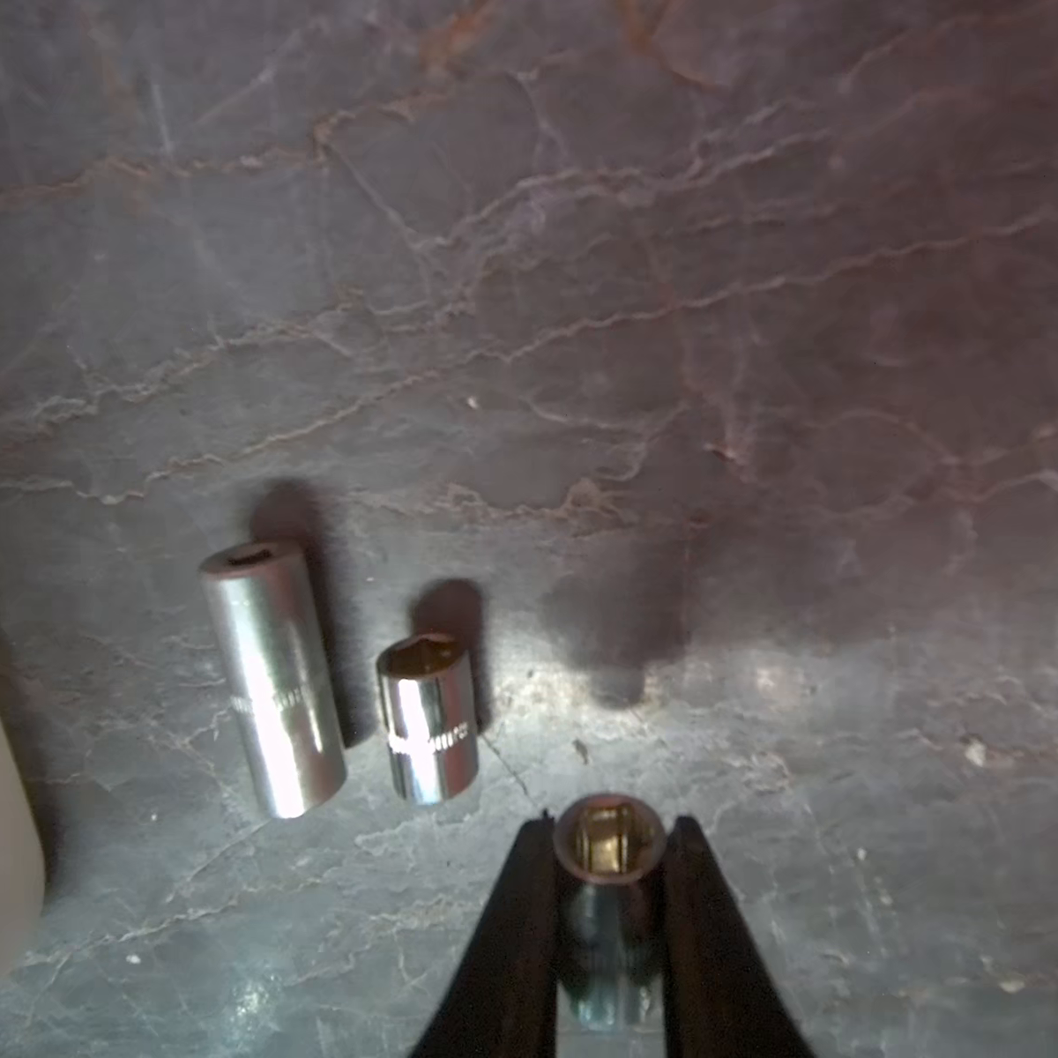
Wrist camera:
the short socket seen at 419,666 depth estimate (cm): 10.9
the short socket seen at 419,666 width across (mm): 16
